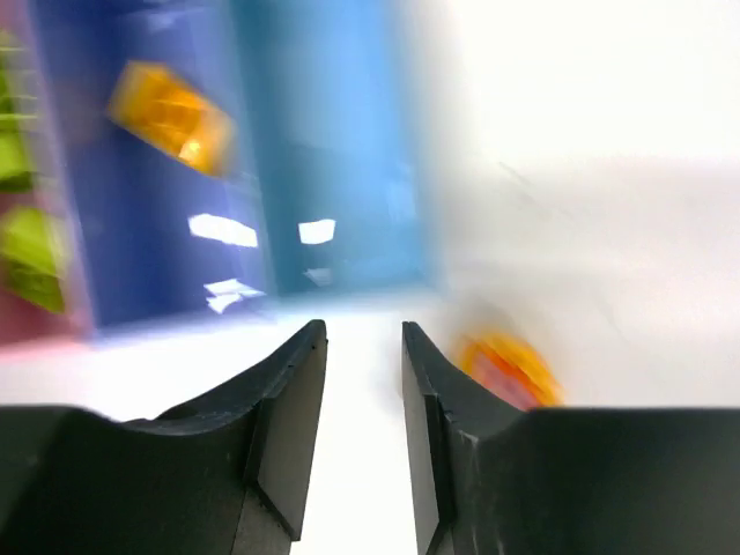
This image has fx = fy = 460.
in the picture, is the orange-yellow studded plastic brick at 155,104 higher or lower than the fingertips higher
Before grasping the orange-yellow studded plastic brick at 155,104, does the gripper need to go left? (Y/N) Y
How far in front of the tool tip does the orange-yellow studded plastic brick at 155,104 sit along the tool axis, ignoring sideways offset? about 125 millimeters
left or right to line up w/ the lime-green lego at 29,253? left
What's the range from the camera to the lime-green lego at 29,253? about 211 millimeters
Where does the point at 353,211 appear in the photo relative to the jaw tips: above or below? above
